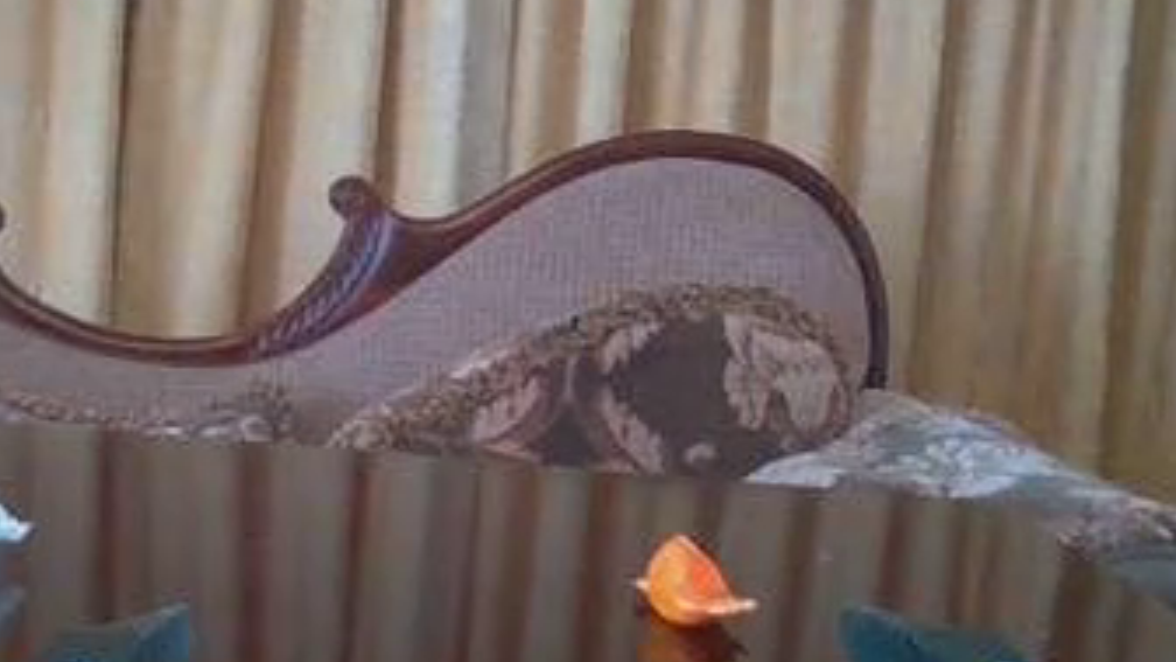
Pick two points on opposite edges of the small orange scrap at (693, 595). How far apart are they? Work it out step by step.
Real size ≈ 3.8 cm
Edge pixels: (652, 555), (717, 619)
Size in pixels = √((717 − 652)² + (619 − 555)²) = 91 px
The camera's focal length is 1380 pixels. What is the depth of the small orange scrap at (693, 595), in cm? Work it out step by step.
Depth = focal length × real size ÷ size in pixels = 1380 × 3.8 ÷ 91 = 57.6 cm
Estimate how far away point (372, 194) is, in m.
2.059
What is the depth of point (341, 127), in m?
2.557
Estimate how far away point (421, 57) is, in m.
2.532
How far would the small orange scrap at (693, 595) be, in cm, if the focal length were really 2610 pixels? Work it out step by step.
Depth = focal length × real size ÷ size in pixels = 2610 × 3.8 ÷ 91 = 109.0 cm
